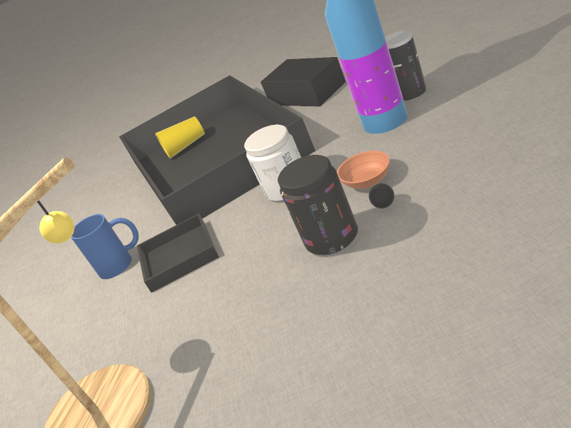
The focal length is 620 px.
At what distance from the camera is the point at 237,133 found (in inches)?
54.43

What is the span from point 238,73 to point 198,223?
69.7cm

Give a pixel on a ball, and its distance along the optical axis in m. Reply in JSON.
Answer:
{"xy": [381, 195], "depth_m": 0.942}

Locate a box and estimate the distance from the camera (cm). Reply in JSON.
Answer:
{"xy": [304, 81], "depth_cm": 131.9}

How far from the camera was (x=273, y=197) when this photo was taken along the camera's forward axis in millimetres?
1088

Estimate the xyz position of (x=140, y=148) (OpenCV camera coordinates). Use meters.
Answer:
(-0.342, -0.156, 1.454)

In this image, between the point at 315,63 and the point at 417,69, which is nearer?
the point at 417,69

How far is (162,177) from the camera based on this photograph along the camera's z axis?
4.409ft

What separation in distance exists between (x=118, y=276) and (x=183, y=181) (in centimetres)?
27.7

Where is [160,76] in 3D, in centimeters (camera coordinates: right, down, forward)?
(-39.1, -42.9, 192.9)

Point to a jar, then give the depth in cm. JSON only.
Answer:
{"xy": [317, 205], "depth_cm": 86.9}

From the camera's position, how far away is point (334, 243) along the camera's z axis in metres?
0.91

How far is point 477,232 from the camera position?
0.85 metres

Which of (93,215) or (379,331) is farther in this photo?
(93,215)

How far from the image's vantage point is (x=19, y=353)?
1.02 m

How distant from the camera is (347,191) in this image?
41.07 inches

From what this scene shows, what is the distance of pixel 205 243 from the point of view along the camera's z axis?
107.1cm

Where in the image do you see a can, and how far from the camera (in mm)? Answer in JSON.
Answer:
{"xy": [406, 65], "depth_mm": 1165}

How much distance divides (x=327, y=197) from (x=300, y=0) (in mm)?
1339

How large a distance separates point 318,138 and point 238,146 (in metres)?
0.20
